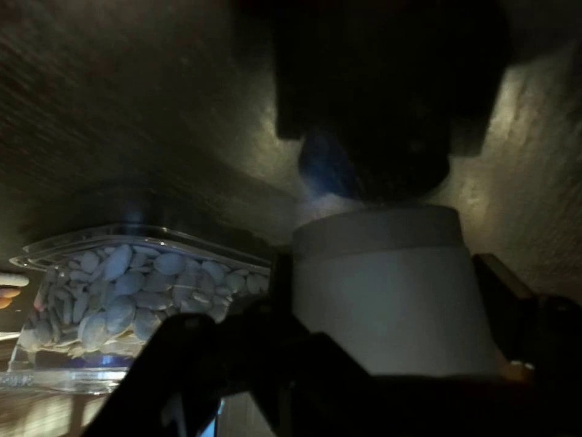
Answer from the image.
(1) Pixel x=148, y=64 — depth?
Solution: About 0.100 metres.
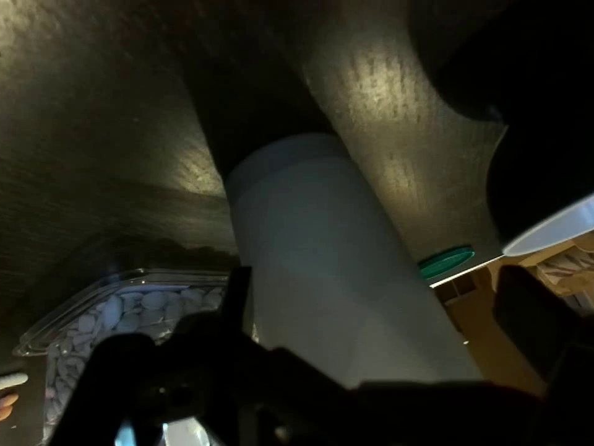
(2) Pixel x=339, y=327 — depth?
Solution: About 0.144 metres.
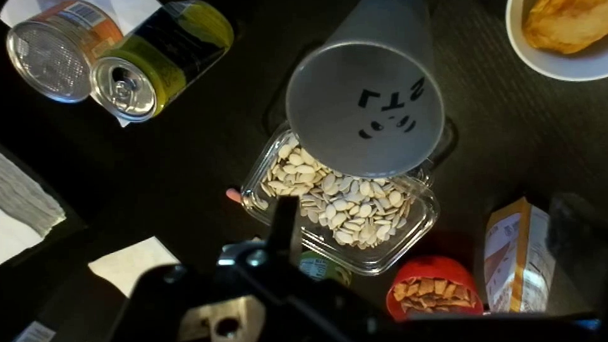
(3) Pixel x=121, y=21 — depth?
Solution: About 0.498 metres.
